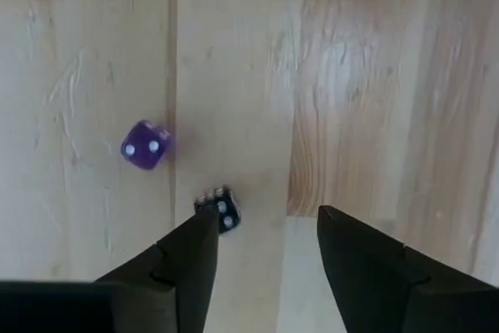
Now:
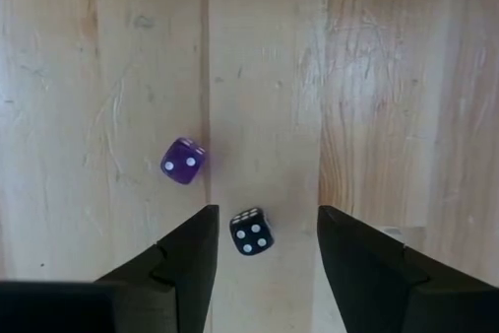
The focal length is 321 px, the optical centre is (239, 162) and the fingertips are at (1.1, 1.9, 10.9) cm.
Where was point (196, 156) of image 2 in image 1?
[160, 140]
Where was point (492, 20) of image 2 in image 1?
[469, 13]
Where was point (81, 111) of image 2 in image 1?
[32, 88]
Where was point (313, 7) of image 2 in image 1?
out of view
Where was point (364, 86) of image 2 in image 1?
[339, 73]
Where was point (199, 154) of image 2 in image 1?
[163, 138]
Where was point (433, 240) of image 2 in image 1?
[402, 234]
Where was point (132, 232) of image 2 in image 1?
[89, 220]
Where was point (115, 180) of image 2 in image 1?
[71, 165]
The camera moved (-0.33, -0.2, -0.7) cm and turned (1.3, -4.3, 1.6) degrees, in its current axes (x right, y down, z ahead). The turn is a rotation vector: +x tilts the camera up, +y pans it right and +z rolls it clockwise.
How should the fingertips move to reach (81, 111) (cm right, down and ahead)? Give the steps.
In image 1: (32, 88)
Lens distortion: small
Without the rotation = (32, 88) rotated by (-1.3, 4.3, -1.6) degrees = (64, 104)
Shift in x = 64 − 81 = -17 px
Pixels from centre = 64 − 239 = -175 px
Depth = (focal length × move right − pixels from centre × move ahead) ÷ shift = (321 × (-0.33) − (-175) × (-0.7)) ÷ (-17) = (-105.93 − 122.5) ÷ (-17) = -228.43 ÷ (-17) = 13.4 cm
Right of the camera = (x − centre x) × depth ÷ focal length = (81 − 239) × 13.4 ÷ 321 = -6.6 cm
Down from the camera = (y − centre y) × depth ÷ focal length = (111 − 162) × 13.4 ÷ 321 = -2.1 cm
Offset = (right, down, depth) − fingertips = (-6.6, -2.1, 13.4) − (1.1, 1.9, 10.9) = (-7.7, -4.0, 2.5) cm
Between the fingers? no
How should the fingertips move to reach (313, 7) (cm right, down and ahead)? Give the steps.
In image 1: out of view, so can't triangulate
Depth by eye ≈ 11.7 cm
Right of the camera = (x − centre x) × depth ÷ focal length = (313 − 239) × 11.7 ÷ 321 = 2.7 cm
Down from the camera = (y − centre y) × depth ÷ focal length = (7 − 162) × 11.7 ÷ 321 = -5.6 cm
Offset = (right, down, depth) − fingertips = (2.7, -5.6, 11.7) − (1.1, 1.9, 10.9) = (1.6, -7.5, 0.8) cm
Between the fingers? no
